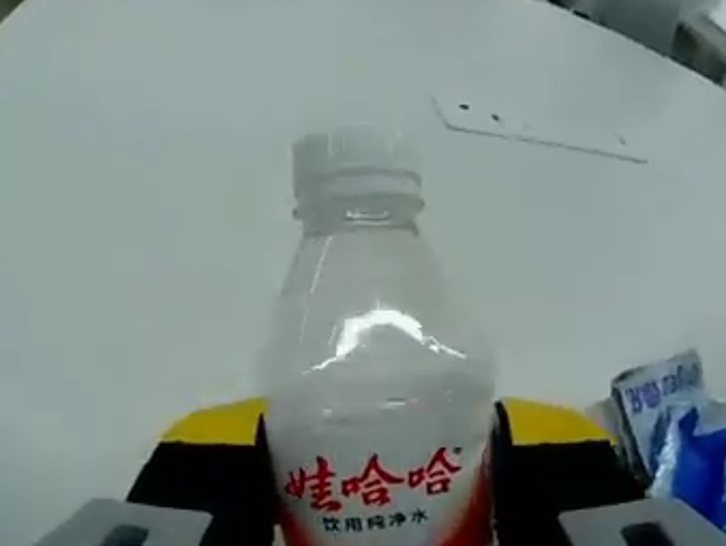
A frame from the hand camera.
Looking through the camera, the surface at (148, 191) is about 0.246 meters away.
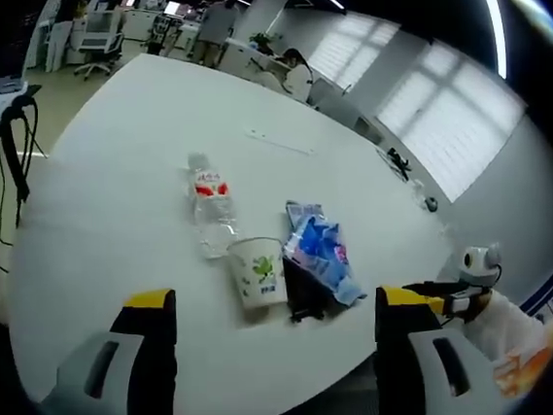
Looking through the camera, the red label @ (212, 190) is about 0.268 meters away.
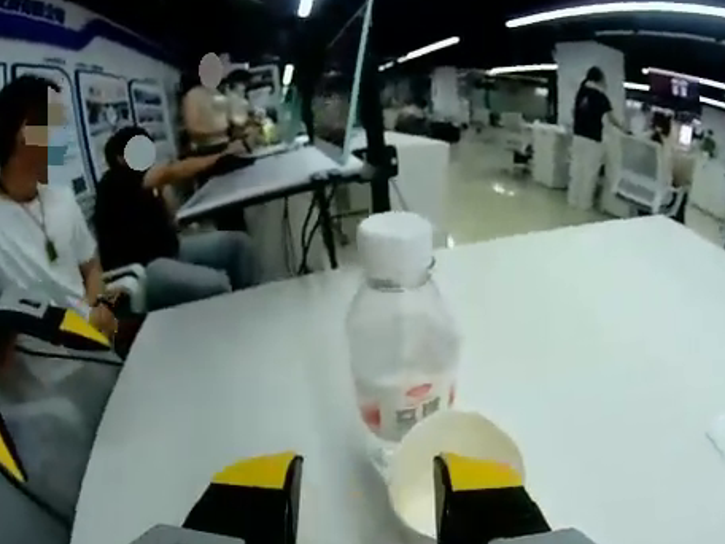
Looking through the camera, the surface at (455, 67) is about 4.189 meters away.
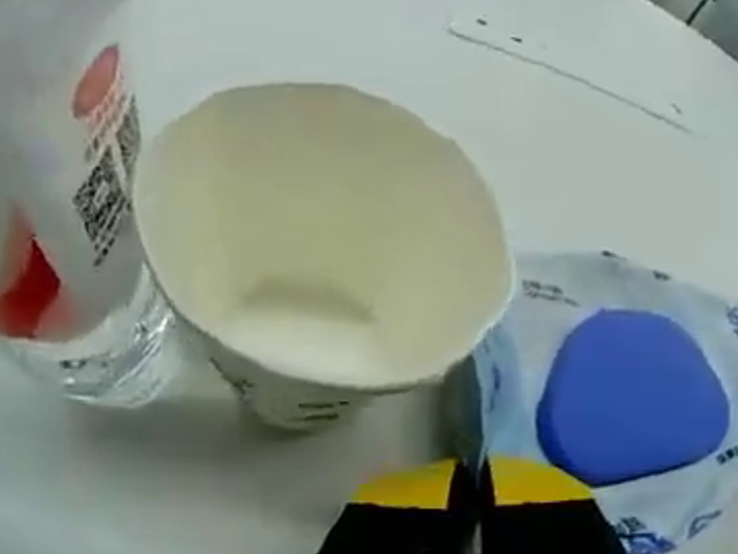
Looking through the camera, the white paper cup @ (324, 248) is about 0.128 meters away.
